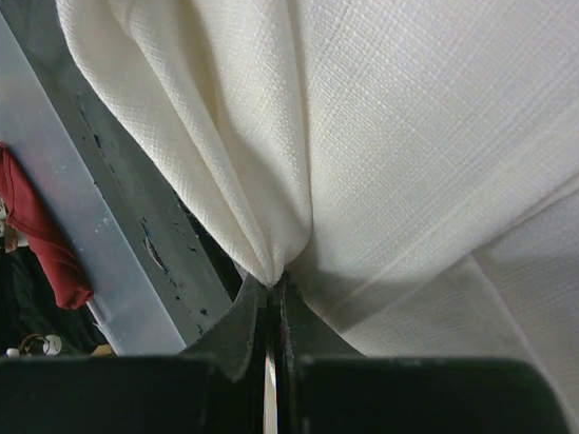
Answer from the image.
depth of pixel [187, 110]
Answer in millimetres. Just the number.
115
Estimate how far pixel [343, 73] lies from pixel [266, 132] in the physical scene. Answer in millimetres. Just the number.
27
What is the Euclidean distance between pixel [72, 230] and pixel [187, 110] in millimetres? Just the number.
409
nearer the camera? pixel [471, 35] or pixel [266, 132]
pixel [471, 35]
